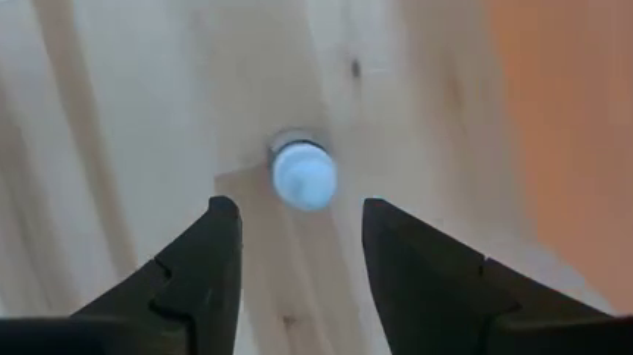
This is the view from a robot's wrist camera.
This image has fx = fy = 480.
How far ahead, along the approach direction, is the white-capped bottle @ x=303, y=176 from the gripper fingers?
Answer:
24 millimeters
